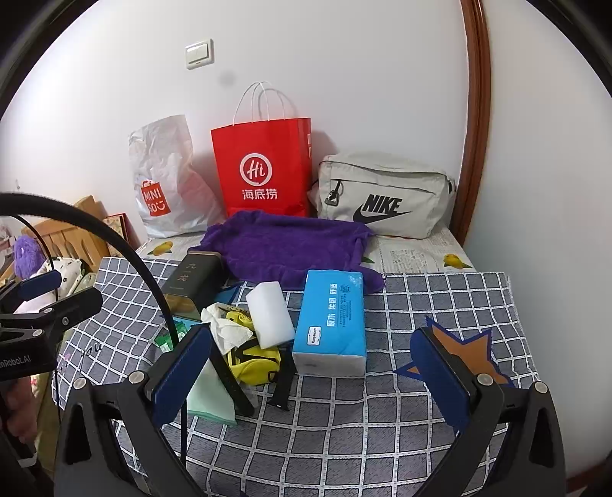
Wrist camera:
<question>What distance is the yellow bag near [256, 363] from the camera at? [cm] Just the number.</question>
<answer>26.2</answer>
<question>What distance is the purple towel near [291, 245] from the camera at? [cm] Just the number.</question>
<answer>53.2</answer>
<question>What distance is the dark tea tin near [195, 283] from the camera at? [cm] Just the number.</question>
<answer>35.4</answer>
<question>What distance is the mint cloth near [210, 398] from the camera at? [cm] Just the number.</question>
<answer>23.4</answer>
